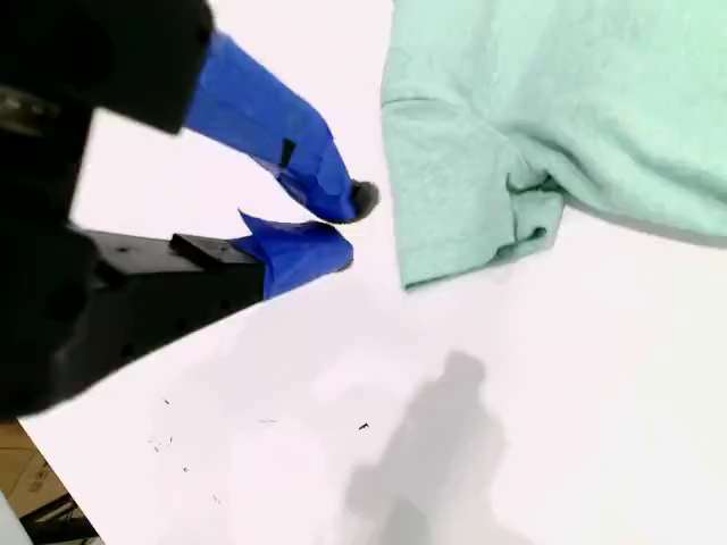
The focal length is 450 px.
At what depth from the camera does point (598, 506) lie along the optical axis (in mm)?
122

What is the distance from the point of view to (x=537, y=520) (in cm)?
13.0

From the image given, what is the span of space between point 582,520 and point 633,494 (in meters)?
0.016

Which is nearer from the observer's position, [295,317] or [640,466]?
[640,466]

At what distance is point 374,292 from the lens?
6.92 inches

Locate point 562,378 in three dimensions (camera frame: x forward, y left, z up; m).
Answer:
(0.131, -0.058, -0.030)

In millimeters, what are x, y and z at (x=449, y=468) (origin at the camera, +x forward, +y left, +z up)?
(150, -28, -64)

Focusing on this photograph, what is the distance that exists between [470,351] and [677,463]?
0.204ft

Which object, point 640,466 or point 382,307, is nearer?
point 640,466

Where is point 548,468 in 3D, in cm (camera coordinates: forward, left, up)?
(13.2, -5.4, -5.6)

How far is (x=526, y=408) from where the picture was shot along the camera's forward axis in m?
0.137

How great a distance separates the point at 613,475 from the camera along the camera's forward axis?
0.121 m

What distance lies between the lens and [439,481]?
0.151m

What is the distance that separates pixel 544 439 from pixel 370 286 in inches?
3.21

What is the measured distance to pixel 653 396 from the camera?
0.117 metres

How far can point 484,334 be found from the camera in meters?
0.148

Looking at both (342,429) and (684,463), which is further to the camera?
(342,429)

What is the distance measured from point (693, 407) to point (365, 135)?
14.4cm

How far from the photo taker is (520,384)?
0.139 m

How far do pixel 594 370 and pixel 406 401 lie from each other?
6.5 cm

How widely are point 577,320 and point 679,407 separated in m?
0.032
